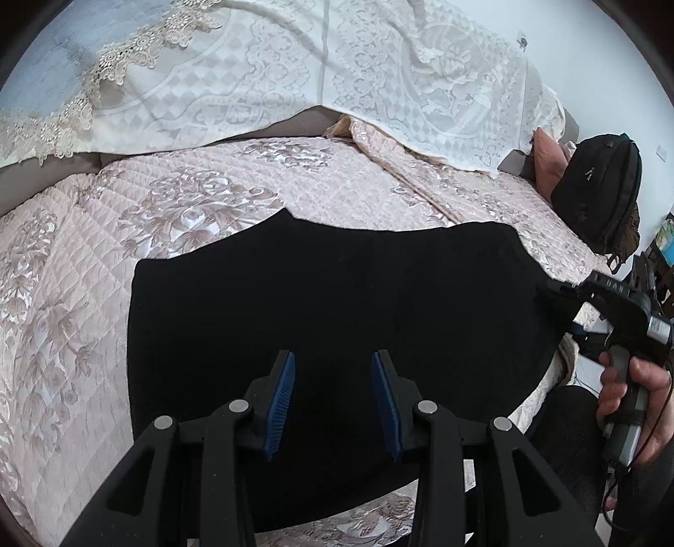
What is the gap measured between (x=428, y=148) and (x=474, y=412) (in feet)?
2.01

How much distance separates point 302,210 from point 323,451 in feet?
0.78

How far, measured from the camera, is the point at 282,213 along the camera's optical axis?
8.90 inches

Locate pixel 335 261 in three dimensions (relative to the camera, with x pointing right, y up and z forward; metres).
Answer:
(0.002, 0.022, 0.215)

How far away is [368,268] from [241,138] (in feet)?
1.29

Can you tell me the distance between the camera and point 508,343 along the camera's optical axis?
188 millimetres

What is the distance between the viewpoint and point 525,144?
2.333 ft

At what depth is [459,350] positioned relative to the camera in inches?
7.09

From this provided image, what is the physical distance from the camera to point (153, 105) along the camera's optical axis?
0.951 feet

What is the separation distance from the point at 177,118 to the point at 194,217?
0.911 ft

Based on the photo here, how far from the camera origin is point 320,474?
115mm

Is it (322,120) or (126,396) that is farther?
(322,120)

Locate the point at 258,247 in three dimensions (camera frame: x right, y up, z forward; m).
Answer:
(-0.062, 0.034, 0.208)

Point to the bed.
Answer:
[68,294]

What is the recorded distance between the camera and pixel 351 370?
0.16 m

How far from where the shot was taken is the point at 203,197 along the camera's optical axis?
10.61 inches

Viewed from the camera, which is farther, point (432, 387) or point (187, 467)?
point (432, 387)

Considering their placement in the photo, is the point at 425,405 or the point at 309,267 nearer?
the point at 425,405
